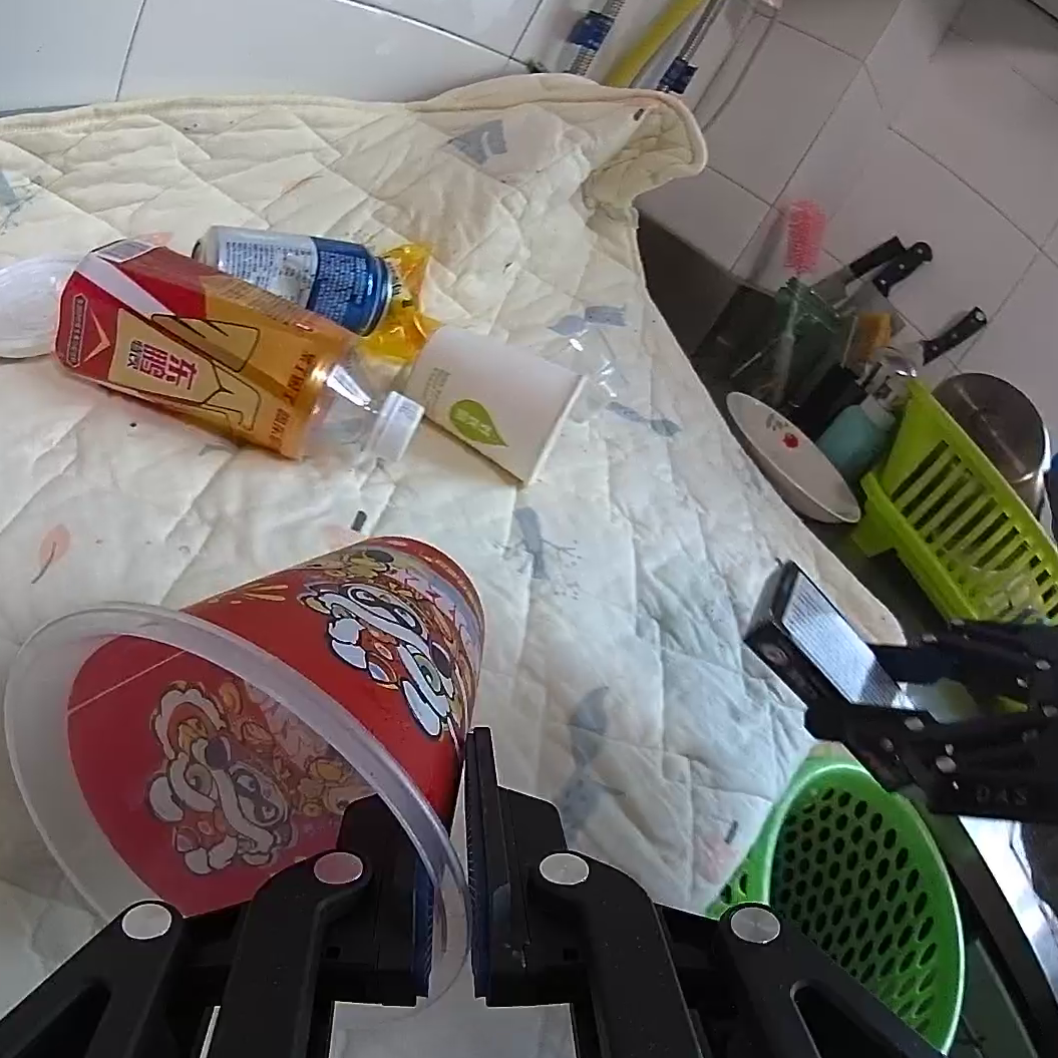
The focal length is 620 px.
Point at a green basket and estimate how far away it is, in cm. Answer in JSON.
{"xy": [941, 504], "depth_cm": 47.4}
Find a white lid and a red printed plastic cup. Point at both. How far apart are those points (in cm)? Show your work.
White lid: pixel (400, 414), depth ≈ 26.6 cm
Red printed plastic cup: pixel (189, 754), depth ≈ 12.6 cm
Difference in the image plane ≈ 12.0 cm
Depth difference = 26.6 - 12.6 = 14.0 cm
Total distance = √(difference in the image plane² + depth difference²) = √(12.0² + 14.0²) = 18.4 cm
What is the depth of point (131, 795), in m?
0.123
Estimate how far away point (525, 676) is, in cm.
25.6
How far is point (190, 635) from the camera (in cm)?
8.3
